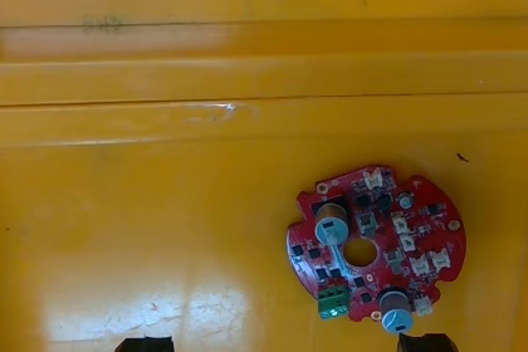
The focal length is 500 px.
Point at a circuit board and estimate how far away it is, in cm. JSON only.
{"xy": [351, 244], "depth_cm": 26.1}
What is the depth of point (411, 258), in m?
0.255
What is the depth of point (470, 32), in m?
0.210
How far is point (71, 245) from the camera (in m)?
0.256
